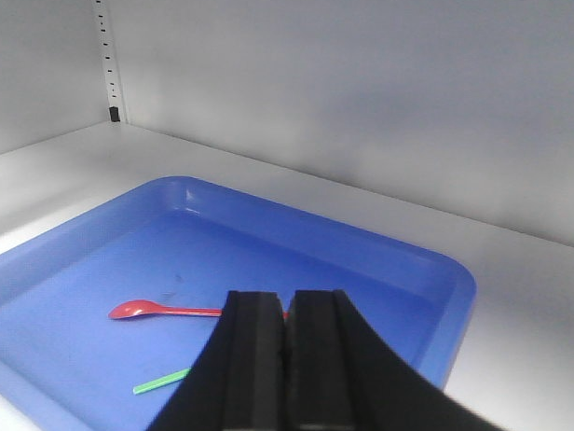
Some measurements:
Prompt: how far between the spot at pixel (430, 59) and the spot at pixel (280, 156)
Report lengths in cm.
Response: Roughly 22.4 cm in a straight line.

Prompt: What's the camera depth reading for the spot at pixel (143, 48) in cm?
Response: The spot at pixel (143, 48) sits about 65.4 cm away.

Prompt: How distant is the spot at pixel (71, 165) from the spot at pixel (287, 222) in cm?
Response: 33.1 cm or so.

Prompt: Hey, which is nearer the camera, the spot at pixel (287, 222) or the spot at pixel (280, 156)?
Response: The spot at pixel (287, 222) is the nearer one.

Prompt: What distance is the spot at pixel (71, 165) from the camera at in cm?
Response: Somewhere near 59.0 cm.

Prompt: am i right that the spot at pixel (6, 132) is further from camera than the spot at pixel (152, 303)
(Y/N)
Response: Y

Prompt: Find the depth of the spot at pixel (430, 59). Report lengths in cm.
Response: Roughly 44.6 cm from the viewpoint.

